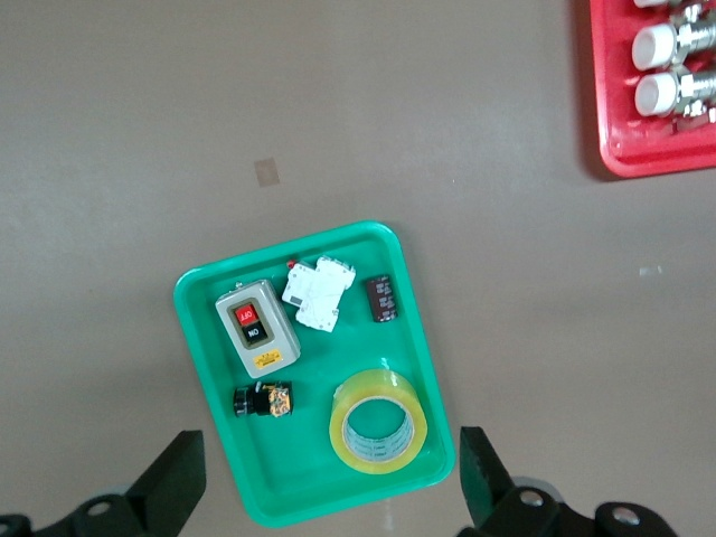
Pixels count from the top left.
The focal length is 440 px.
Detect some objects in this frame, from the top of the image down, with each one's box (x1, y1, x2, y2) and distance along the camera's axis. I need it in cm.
1. red plastic tray: [591, 0, 716, 177]; 49.8 cm
2. metal fitting with white cap: [632, 4, 716, 70]; 45.1 cm
3. metal fitting with white cap: [634, 66, 716, 117]; 45.4 cm
4. green plastic tray: [175, 222, 455, 527]; 54.8 cm
5. white circuit breaker: [282, 256, 356, 332]; 48.0 cm
6. black cylindrical capacitor: [366, 275, 397, 322]; 49.1 cm
7. yellow tape roll: [329, 369, 427, 474]; 51.0 cm

